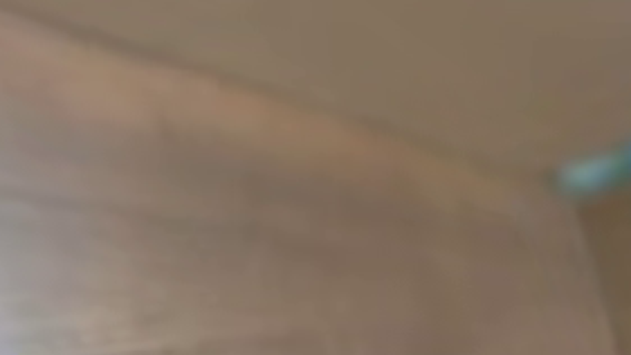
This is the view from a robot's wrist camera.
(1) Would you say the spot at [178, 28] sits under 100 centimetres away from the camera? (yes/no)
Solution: yes
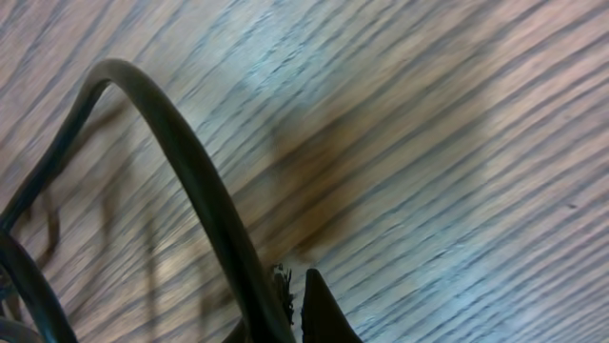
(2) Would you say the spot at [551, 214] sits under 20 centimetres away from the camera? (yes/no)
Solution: yes
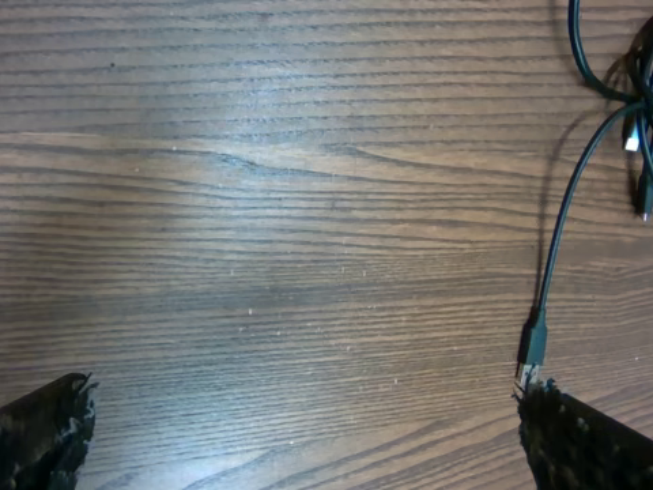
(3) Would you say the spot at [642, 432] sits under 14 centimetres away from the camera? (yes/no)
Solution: no
